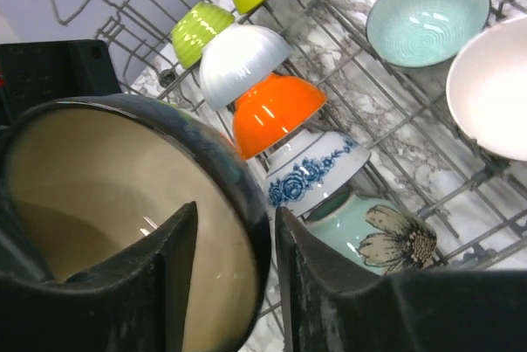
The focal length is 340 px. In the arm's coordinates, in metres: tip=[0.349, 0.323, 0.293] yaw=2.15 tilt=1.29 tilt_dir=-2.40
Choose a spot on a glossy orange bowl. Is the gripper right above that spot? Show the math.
Glossy orange bowl: at (277, 105)
Where the gripper would land: (366, 267)
Error right in the picture ~ -0.041 m
Error up in the picture ~ 0.146 m
Picture right, in the arm's axes = (cos(yaw), sin(yaw)) = (cos(2.15), sin(2.15)) = (-0.547, 0.837)
Picture up, in the arm's axes = (-sin(yaw), cos(yaw)) = (-0.837, -0.547)
Move = error right * picture right + error up * picture up = -0.041 * (-0.547, 0.837) + 0.146 * (-0.837, -0.547) = (-0.100, -0.114) m
Target = tip + move = (0.349, 0.323) + (-0.100, -0.114) = (0.249, 0.209) m
Length of the move = sqrt((-0.100)**2 + (-0.114)**2) = 0.152 m
Lined up (within 0.02 m)? 0.152 >= 0.02, so no
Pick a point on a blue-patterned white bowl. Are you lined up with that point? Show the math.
Blue-patterned white bowl: at (311, 167)
Where the gripper would land: (366, 267)
Error right in the picture ~ -0.011 m
Error up in the picture ~ 0.073 m
Picture right, in the arm's axes = (cos(yaw), sin(yaw)) = (cos(2.15), sin(2.15)) = (-0.547, 0.837)
Picture up, in the arm's axes = (-sin(yaw), cos(yaw)) = (-0.837, -0.547)
Move = error right * picture right + error up * picture up = -0.011 * (-0.547, 0.837) + 0.073 * (-0.837, -0.547) = (-0.055, -0.049) m
Target = tip + move = (0.349, 0.323) + (-0.055, -0.049) = (0.294, 0.274) m
Length of the move = sqrt((-0.055)**2 + (-0.049)**2) = 0.074 m
Lined up (within 0.02 m)? 0.074 >= 0.02, so no
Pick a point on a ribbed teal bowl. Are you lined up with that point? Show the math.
Ribbed teal bowl: at (431, 13)
Where the gripper would land: (366, 267)
Error right in the picture ~ 0.115 m
Error up in the picture ~ 0.250 m
Picture right, in the arm's axes = (cos(yaw), sin(yaw)) = (cos(2.15), sin(2.15)) = (-0.547, 0.837)
Picture up, in the arm's axes = (-sin(yaw), cos(yaw)) = (-0.837, -0.547)
Move = error right * picture right + error up * picture up = 0.115 * (-0.547, 0.837) + 0.250 * (-0.837, -0.547) = (-0.272, -0.040) m
Target = tip + move = (0.349, 0.323) + (-0.272, -0.040) = (0.077, 0.283) m
Length of the move = sqrt((-0.272)**2 + (-0.040)**2) = 0.275 m
Lined up (within 0.02 m)? 0.275 >= 0.02, so no
